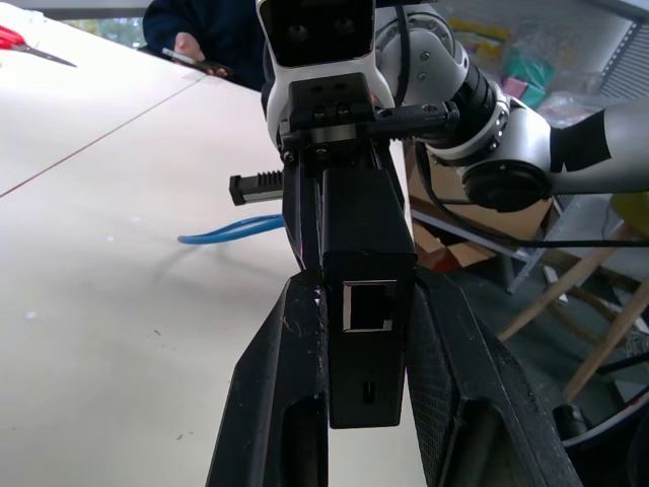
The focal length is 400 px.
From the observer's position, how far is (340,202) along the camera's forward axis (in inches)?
4.20

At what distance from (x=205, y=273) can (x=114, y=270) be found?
6.7cm

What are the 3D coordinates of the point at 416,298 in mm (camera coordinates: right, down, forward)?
(19, 11, 84)

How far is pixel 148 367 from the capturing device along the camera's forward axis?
249 millimetres

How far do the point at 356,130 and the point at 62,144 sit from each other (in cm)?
38.7

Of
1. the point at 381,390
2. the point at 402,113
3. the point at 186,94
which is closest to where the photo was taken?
the point at 381,390

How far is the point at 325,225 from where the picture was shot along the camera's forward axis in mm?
97

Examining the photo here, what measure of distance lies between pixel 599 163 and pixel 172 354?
32.2 cm

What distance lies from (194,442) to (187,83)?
59.1cm

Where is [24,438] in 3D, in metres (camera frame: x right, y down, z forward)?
(-0.151, 0.097, 0.203)

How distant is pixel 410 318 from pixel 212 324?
22.7 cm

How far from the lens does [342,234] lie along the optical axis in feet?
0.30

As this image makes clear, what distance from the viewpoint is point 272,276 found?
343 millimetres

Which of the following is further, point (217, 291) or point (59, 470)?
point (217, 291)

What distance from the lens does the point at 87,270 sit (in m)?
0.29

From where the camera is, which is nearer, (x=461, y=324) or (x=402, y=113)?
(x=461, y=324)

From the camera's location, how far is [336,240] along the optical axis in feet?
0.29

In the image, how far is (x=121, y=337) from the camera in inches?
10.27

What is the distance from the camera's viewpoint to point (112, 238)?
32.8 cm

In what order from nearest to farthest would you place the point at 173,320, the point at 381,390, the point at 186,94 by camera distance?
the point at 381,390
the point at 173,320
the point at 186,94

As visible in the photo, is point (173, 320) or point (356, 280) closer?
point (356, 280)

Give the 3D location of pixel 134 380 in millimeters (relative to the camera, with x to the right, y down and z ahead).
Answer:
(-113, 81, 240)

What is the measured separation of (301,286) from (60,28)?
828mm
